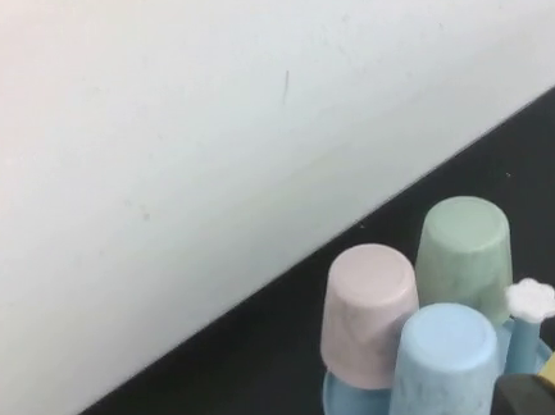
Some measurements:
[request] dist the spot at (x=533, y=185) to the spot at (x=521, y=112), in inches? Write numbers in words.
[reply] five inches
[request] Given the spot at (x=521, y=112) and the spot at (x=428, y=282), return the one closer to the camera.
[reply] the spot at (x=428, y=282)
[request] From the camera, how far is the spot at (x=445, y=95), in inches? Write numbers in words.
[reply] thirty inches
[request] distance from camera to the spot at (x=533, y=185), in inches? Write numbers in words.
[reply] thirty-two inches
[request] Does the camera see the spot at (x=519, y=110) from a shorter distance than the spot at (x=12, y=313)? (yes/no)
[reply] no
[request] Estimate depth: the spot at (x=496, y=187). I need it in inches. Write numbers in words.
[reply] thirty-two inches
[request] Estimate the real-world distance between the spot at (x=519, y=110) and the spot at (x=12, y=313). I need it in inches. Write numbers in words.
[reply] twenty-five inches
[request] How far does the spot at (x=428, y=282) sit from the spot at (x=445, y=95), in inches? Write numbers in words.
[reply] ten inches
